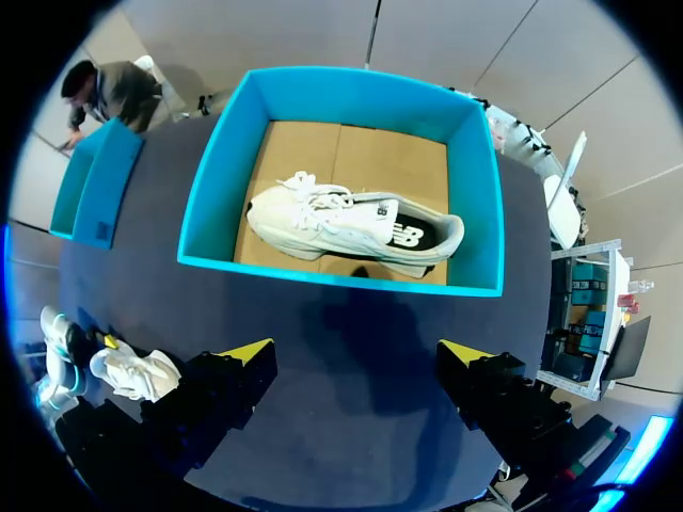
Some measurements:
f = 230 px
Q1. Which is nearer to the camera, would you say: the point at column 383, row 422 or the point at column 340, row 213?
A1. The point at column 340, row 213

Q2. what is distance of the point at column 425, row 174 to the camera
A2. 373 mm

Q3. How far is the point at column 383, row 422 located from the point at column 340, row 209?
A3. 362 mm

